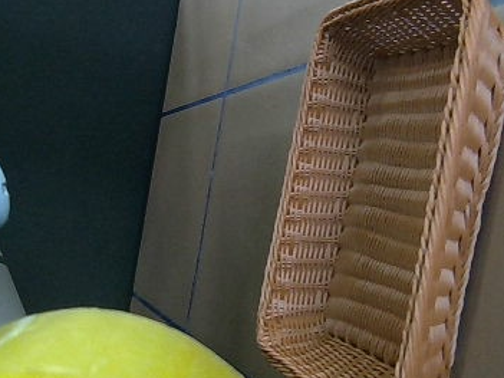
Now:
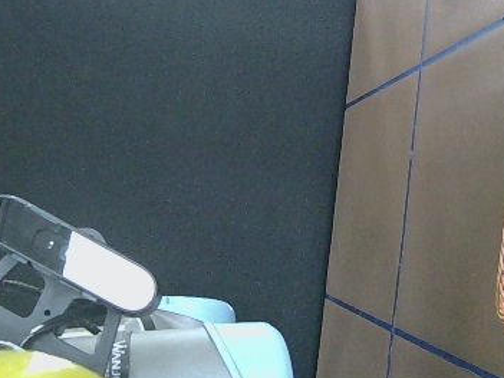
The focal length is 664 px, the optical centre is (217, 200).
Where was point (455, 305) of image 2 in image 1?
[235, 318]
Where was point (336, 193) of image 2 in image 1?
[148, 196]
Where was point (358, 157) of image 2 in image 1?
[169, 165]
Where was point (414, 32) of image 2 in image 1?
[222, 59]
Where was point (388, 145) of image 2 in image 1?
[194, 161]
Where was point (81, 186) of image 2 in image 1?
out of view
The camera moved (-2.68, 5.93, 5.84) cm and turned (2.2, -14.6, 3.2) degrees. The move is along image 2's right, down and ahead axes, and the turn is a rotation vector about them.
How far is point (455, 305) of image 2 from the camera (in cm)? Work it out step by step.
Match in image 1: (235, 318)
Lens distortion: small
Without the rotation = (235, 318) rotated by (-2.2, 14.6, -3.2) degrees = (418, 344)
Parallax in y = 344 - 305 = 39 px
Pixels from centre = 344 - 200 = 144 px
Depth = (focal length * move down - pixels from centre * move ahead) / parallax = (664 * 5.93 - 144 * 5.84) / 39 = (3937.52 - 840.96) / 39 = 3096.56 / 39 = 79.4 cm
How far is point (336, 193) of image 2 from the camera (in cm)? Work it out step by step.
Match in image 1: (148, 196)
Lens distortion: small
Without the rotation = (148, 196) rotated by (-2.2, 14.6, -3.2) degrees = (319, 221)
Parallax in y = 221 - 193 = 28 px
Pixels from centre = 221 - 200 = 21 px
Depth = (focal length * move down - pixels from centre * move ahead) / parallax = (664 * 5.93 - 21 * 5.84) / 28 = (3937.52 - 122.64) / 28 = 3814.88 / 28 = 136.2 cm
